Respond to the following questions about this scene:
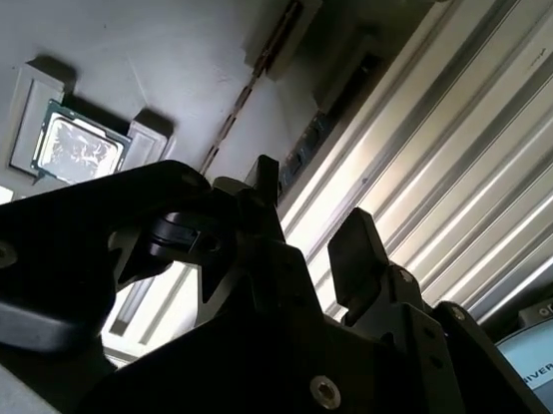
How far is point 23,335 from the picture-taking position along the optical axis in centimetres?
6.2

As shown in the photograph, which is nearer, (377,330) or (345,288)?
(377,330)

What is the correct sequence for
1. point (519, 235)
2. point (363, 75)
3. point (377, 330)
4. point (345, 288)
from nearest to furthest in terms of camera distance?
point (377, 330), point (345, 288), point (363, 75), point (519, 235)

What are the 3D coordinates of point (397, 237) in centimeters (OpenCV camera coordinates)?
(7.3, 1.9, 23.4)

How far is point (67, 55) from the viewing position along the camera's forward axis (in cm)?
17.5

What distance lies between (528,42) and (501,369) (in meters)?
0.161

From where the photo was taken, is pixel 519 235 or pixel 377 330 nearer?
pixel 377 330

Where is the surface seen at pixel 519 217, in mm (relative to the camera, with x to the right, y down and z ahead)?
(145, 7, 229)

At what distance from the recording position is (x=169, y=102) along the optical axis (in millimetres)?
186

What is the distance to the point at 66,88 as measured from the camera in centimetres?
17.6

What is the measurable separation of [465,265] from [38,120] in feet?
0.816

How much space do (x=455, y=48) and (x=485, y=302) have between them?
17.3 centimetres

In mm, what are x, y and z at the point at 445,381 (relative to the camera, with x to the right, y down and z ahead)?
(32, 34, 73)

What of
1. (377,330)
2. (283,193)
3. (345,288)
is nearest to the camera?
(377,330)

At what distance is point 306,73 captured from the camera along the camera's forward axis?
0.594ft

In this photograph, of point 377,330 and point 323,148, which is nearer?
point 377,330

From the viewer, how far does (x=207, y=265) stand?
106 millimetres

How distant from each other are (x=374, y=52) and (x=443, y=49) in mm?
49

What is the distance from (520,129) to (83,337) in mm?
218

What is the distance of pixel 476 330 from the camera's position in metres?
0.102

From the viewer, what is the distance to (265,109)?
0.189m

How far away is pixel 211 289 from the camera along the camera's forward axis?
106 mm

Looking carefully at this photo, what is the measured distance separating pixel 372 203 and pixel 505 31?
10.4 centimetres
